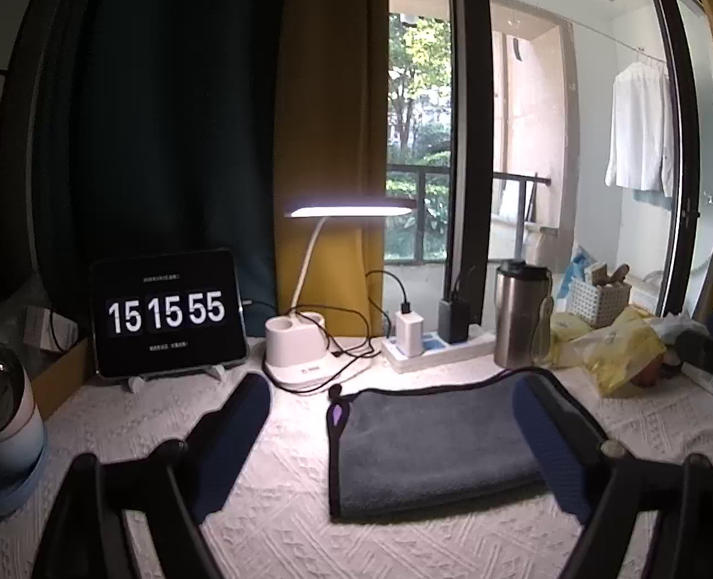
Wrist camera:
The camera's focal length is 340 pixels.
[request] how far behind the grey towel at pixel x=436, y=446, depth-wise, is the tablet clock at pixel x=167, y=312?
[reply] 13.3 cm.
[request] What is the true 3D distance from the tablet clock at pixel x=167, y=312 to pixel x=170, y=87?
[reply] 34.6 cm.
[request] how far away is the lit desk lamp at pixel x=307, y=351 from the camera in this shot
[reply] 50.1 cm.
[request] does the camera sit more than 70 cm from pixel x=188, y=344
[reply] No.
[request] What distance is pixel x=98, y=222 from the camera at?
[reply] 45.8 cm.
[request] Checking: how far is the grey towel at pixel x=436, y=446 from the lit desk lamp at pixel x=307, y=351?
[reply] 24.4 cm.
[request] Which of these two is further from the camera: the white textured tablecloth at pixel x=391, y=563, pixel x=252, y=80?
[reply] Pixel x=252, y=80.
